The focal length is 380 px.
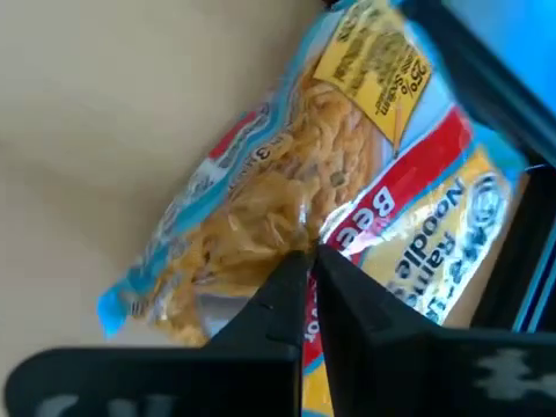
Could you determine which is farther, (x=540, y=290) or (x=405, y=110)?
(x=540, y=290)

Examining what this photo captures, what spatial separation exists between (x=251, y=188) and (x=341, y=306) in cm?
3.9

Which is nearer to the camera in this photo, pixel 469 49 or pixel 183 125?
pixel 183 125

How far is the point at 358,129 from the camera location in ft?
0.344

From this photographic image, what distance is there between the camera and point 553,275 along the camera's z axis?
18.1cm

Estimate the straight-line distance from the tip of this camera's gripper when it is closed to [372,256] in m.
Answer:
0.022

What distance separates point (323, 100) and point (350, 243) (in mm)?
40

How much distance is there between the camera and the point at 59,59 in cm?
9.9

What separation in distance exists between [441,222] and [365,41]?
6.2 centimetres

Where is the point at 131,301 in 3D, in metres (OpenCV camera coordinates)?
(-0.041, 0.026, 0.103)

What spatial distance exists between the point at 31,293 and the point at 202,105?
0.073 m

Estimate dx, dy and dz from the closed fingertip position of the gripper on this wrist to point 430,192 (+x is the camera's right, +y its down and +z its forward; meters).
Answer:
(0.041, -0.024, 0.009)

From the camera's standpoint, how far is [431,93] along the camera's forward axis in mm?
116

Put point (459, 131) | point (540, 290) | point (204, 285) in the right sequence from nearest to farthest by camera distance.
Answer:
point (204, 285), point (459, 131), point (540, 290)

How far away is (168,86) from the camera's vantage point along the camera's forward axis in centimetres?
11.1

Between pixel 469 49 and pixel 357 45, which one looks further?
pixel 469 49

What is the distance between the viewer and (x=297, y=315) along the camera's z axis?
69 mm

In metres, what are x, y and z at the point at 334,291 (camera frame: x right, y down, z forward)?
(0.012, 0.018, 0.080)

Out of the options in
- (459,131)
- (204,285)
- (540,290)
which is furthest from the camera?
(540,290)

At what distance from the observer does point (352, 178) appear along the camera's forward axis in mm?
103

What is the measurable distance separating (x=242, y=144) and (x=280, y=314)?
0.183 ft

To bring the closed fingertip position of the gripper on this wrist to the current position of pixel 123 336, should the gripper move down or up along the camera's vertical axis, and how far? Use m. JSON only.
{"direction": "down", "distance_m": 0.021}

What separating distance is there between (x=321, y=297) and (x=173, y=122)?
68 millimetres

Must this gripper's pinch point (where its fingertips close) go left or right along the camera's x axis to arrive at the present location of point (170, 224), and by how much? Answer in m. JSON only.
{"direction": "left", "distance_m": 0.037}

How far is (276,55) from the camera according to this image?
124mm

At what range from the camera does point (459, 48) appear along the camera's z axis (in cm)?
13.6

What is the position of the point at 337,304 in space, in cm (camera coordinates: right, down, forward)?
(1.2, 1.9, 7.7)
